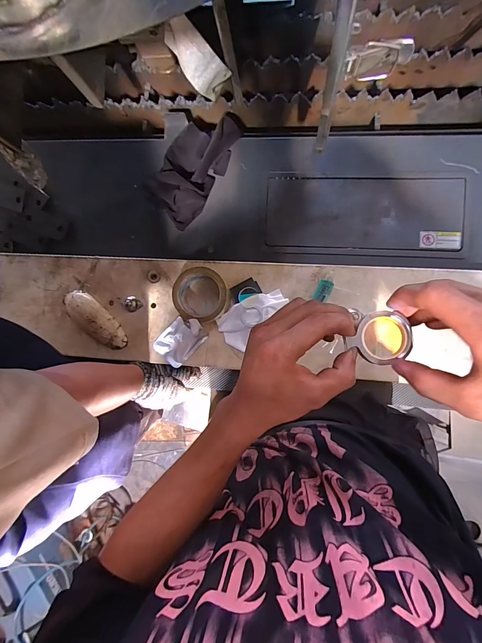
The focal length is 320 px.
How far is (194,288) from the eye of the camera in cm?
62.8

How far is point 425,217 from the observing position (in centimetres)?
60.0

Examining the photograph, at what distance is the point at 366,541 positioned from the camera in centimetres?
26.2

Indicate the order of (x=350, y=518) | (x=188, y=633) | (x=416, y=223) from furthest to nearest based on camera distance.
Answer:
(x=416, y=223) > (x=350, y=518) > (x=188, y=633)

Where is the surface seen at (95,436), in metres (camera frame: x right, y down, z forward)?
(-0.156, 0.123, 0.340)

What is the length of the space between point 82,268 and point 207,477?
1.753 feet

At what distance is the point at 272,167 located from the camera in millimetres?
632

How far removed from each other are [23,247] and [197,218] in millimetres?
398

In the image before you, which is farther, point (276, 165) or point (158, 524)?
point (276, 165)

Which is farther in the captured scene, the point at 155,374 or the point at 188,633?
the point at 155,374

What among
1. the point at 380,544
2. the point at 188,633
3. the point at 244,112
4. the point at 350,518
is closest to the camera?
the point at 188,633

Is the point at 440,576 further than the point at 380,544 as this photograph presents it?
No

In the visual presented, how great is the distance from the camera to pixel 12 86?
62.4cm

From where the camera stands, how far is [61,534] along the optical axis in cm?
143.9

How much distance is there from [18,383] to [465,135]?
791mm

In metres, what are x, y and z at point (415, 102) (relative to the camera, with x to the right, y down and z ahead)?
(0.340, -0.426, 0.620)

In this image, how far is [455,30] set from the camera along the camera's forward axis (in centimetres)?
64.4

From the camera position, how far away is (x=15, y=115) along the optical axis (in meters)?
0.64

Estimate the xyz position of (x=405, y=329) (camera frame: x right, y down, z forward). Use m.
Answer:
(0.141, 0.007, 0.272)

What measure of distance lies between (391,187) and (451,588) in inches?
23.66

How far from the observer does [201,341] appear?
623 mm

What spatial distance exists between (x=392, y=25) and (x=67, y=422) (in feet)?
2.92

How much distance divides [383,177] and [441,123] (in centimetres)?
21.2
